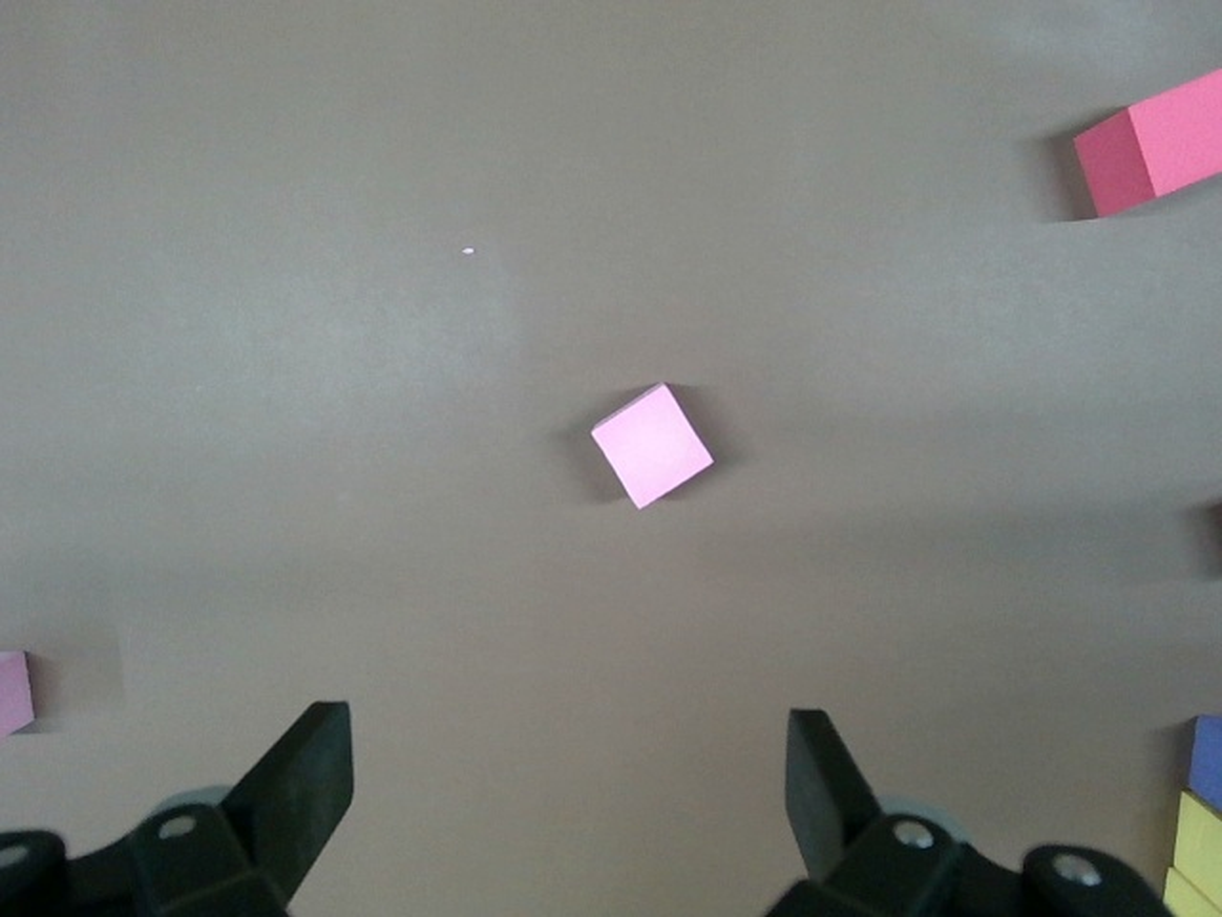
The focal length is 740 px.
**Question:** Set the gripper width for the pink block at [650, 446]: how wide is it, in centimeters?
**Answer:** 6.0 centimeters wide.

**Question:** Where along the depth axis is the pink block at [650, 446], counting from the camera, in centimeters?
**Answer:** 49.6 centimeters from the camera.

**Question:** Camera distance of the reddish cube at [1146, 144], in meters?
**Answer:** Maybe 0.461 meters.

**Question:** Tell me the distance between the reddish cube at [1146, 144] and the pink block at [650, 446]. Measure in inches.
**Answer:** 14.4 inches

